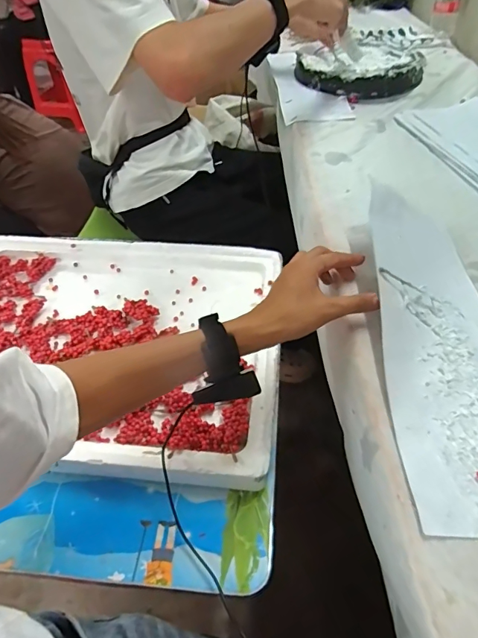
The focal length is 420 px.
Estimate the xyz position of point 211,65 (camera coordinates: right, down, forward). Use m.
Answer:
(-0.038, -0.343, 0.572)

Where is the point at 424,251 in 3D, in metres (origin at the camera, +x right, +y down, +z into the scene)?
(0.230, -0.084, 0.527)

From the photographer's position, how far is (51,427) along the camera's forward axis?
13.26 inches

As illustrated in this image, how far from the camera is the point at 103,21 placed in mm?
601

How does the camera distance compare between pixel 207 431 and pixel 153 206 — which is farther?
pixel 153 206

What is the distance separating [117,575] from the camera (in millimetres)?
495

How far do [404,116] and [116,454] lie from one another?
0.830 m

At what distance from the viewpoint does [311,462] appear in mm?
1110

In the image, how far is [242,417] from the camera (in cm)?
58.8

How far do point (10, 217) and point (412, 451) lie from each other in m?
1.324

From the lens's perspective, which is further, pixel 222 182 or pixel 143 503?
pixel 222 182

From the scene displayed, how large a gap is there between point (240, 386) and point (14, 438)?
0.730 ft

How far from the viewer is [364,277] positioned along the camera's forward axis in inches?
20.29

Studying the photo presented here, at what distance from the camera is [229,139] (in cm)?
122.9

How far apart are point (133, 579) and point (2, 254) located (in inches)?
26.05

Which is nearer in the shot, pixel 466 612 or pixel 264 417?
pixel 466 612

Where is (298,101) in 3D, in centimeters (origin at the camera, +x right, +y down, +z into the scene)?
(12.8, -46.9, 91.5)

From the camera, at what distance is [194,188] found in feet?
2.991

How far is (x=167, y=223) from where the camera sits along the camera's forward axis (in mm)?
932

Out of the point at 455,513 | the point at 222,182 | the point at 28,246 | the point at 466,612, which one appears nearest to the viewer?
the point at 466,612

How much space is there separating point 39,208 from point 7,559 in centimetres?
105.4

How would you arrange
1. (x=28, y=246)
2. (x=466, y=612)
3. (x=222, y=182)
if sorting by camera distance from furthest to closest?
(x=222, y=182), (x=28, y=246), (x=466, y=612)

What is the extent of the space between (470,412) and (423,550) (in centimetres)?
14.0
